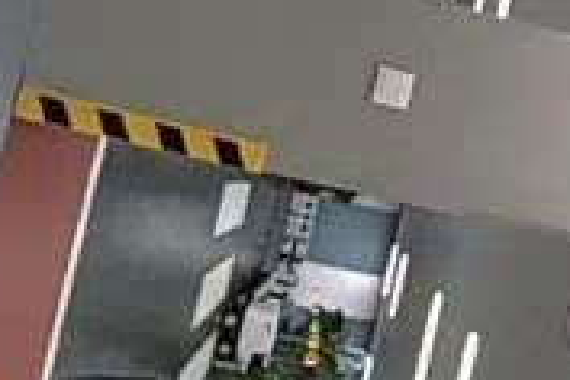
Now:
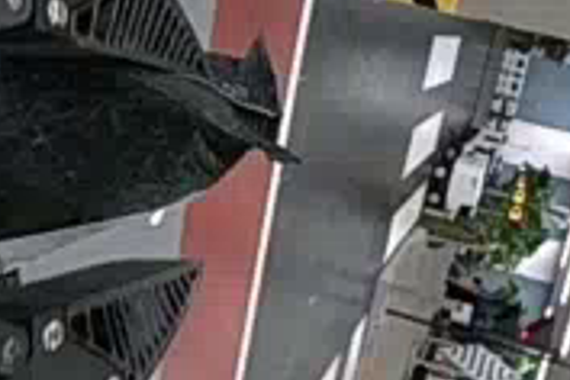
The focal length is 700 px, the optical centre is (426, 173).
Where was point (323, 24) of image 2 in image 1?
[114, 176]
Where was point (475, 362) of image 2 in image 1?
out of view
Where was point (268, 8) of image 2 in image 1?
[56, 161]
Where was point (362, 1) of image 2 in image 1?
[159, 157]
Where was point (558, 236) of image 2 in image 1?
[354, 378]
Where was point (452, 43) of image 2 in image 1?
[243, 188]
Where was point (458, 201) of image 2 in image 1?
[250, 350]
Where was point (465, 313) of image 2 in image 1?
out of view
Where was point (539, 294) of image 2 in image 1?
out of view
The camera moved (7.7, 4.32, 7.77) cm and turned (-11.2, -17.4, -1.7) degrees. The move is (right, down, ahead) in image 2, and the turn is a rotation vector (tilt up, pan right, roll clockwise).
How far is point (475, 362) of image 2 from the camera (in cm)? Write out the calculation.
Match in image 1: out of view, so can't triangulate
Depth by eye: about 801.6 cm
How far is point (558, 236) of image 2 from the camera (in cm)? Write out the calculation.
Match in image 1: (354, 378)
Lens distortion: small
Corrected for the turn = (354, 378) rotated by (11.2, 17.4, 1.7) degrees = (564, 238)
Shift in x = 564 - 558 = 6 px, too small to triangulate
Depth by eye: about 789.0 cm
